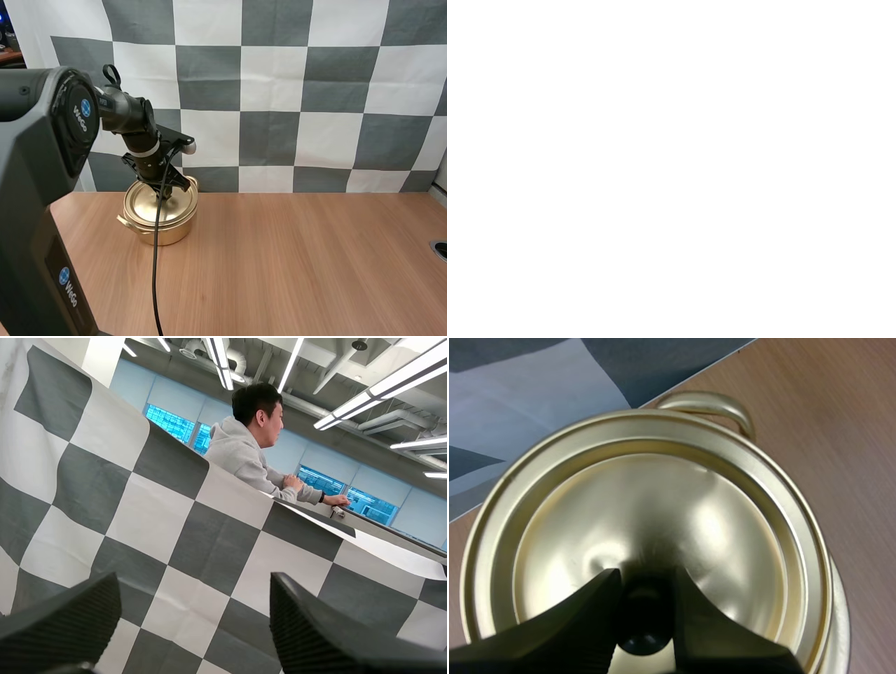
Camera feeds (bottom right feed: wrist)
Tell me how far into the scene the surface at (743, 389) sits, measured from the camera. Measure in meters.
About 0.215 meters.
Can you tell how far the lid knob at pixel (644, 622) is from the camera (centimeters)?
Around 11.1 centimeters.
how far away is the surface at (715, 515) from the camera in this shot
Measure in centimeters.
Close to 14.5 centimeters.
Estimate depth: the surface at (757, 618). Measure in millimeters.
I'd say 140 millimeters.
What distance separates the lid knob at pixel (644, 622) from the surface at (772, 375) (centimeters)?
Straight line: 19.8 centimeters.
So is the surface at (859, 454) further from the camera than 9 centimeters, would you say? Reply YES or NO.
YES
